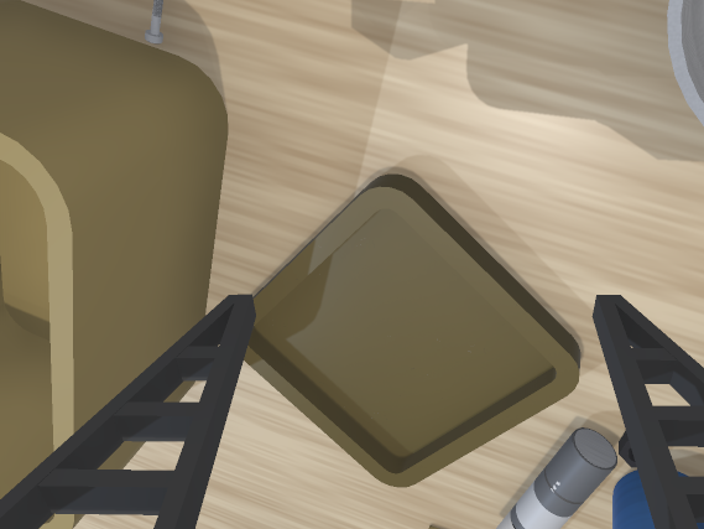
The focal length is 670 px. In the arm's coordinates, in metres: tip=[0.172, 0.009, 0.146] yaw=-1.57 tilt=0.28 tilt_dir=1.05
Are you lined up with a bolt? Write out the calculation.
Bolt: at (156, 19)
Going straight down, the gripper lands at: (496, 140)
Error right in the image ≈ -0.112 m
Error up in the image ≈ 0.034 m
Image right, in the arm's axes = (cos(yaw), sin(yaw)) = (cos(-1.57), sin(-1.57)) = (0.001, -1.000)
Image up, in the arm's axes = (-sin(yaw), cos(yaw)) = (1.000, 0.001)
Move = error right × image right + error up × image up = -0.112 × (0.001, -1.000) + 0.034 × (1.000, 0.001) = (0.034, 0.112) m
Goal = tip + move = (0.172, 0.009) + (0.034, 0.112) = (0.206, 0.121) m
Distance to move = √(0.034² + 0.112²) = 0.117 m
Lined up (within 0.02 m)? 0.117 ≥ 0.02, so no
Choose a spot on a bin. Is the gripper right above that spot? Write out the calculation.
Bin: at (110, 221)
Going straight down, the gripper lands at: (496, 140)
Error right in the image ≈ -0.095 m
Error up in the image ≈ -0.008 m
Image right, in the arm's axes = (cos(yaw), sin(yaw)) = (cos(-1.57), sin(-1.57)) = (0.001, -1.000)
Image up, in the arm's axes = (-sin(yaw), cos(yaw)) = (1.000, 0.001)
Move = error right × image right + error up × image up = -0.095 × (0.001, -1.000) + (-0.008) × (1.000, 0.001) = (-0.008, 0.095) m
Goal = tip + move = (0.172, 0.009) + (-0.008, 0.095) = (0.164, 0.104) m
Distance to move = √((-0.008)² + 0.095²) = 0.095 m
Lined up (within 0.02 m)? 0.095 ≥ 0.02, so no
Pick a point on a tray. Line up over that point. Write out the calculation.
Tray: at (407, 336)
Going straight down, the gripper lands at: (496, 140)
Error right in the image ≈ -0.029 m
Error up in the image ≈ -0.078 m
Image right, in the arm's axes = (cos(yaw), sin(yaw)) = (cos(-1.57), sin(-1.57)) = (0.001, -1.000)
Image up, in the arm's axes = (-sin(yaw), cos(yaw)) = (1.000, 0.001)
Move = error right × image right + error up × image up = -0.029 × (0.001, -1.000) + (-0.078) × (1.000, 0.001) = (-0.078, 0.029) m
Goal = tip + move = (0.172, 0.009) + (-0.078, 0.029) = (0.094, 0.038) m
Distance to move = √((-0.078)² + 0.029²) = 0.083 m
Lined up before moving (within 0.02 m)? 0.083 ≥ 0.02, so no
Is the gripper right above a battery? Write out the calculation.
Battery: at (559, 488)
Going straight down, the gripper lands at: (496, 140)
Error right in the image ≈ 0.032 m
Error up in the image ≈ -0.125 m
Image right, in the arm's axes = (cos(yaw), sin(yaw)) = (cos(-1.57), sin(-1.57)) = (0.001, -1.000)
Image up, in the arm's axes = (-sin(yaw), cos(yaw)) = (1.000, 0.001)
Move = error right × image right + error up × image up = 0.032 × (0.001, -1.000) + (-0.125) × (1.000, 0.001) = (-0.125, -0.032) m
Goal = tip + move = (0.172, 0.009) + (-0.125, -0.032) = (0.047, -0.023) m
Distance to move = √((-0.125)² + (-0.032)²) = 0.129 m
Lined up (within 0.02 m)? 0.129 ≥ 0.02, so no
